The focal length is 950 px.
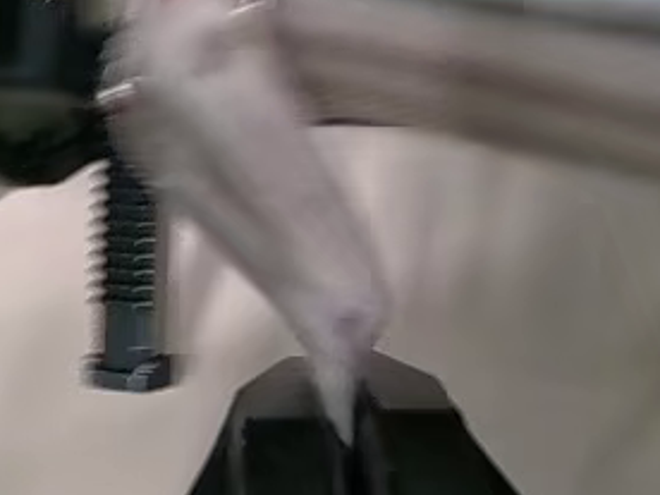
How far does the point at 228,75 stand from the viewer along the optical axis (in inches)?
3.63

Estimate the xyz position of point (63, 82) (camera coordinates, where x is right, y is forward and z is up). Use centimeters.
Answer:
(-2.9, 10.1, 1.8)

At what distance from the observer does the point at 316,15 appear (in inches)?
3.45

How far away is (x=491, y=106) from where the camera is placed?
8.1 centimetres

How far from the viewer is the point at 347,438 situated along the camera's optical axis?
7.4cm

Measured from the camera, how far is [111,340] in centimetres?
13.5

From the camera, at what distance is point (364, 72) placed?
0.087 metres

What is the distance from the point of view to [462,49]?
0.258 feet

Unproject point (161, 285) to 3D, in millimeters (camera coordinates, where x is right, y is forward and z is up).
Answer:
(-24, 135, -6)

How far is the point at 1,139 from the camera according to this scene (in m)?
0.116

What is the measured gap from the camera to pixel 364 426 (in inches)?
2.93

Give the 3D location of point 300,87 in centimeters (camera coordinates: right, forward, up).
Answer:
(-0.3, 9.3, 1.5)
